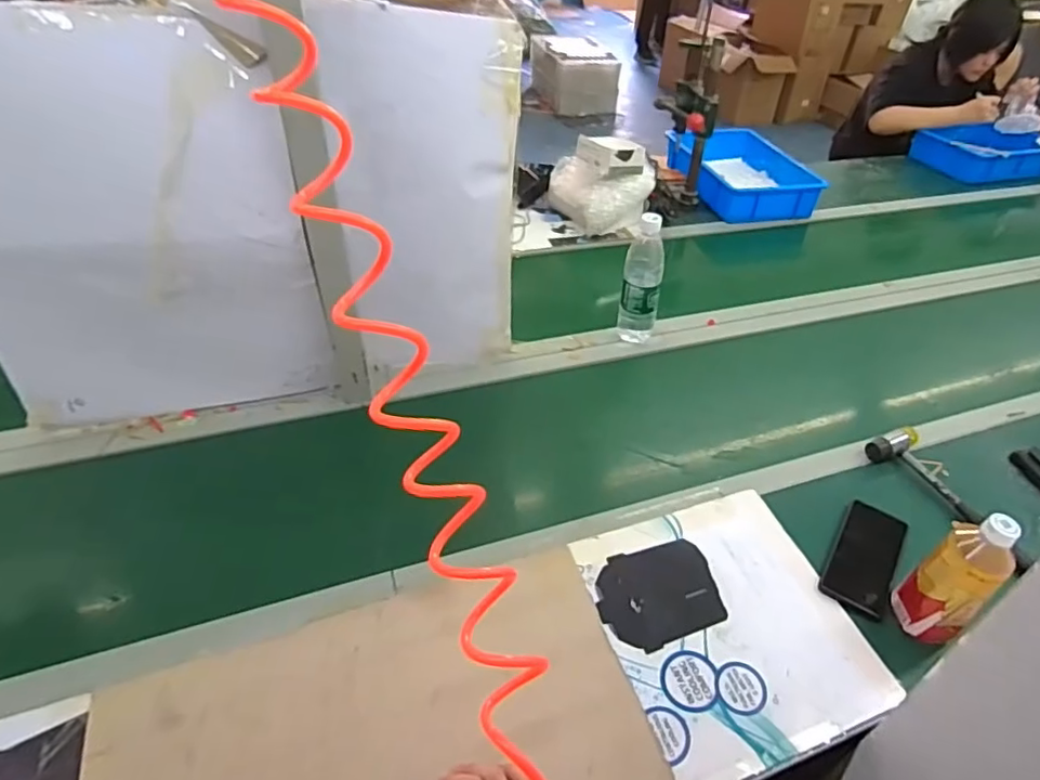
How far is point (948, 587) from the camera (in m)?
0.654
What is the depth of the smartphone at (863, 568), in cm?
80.0
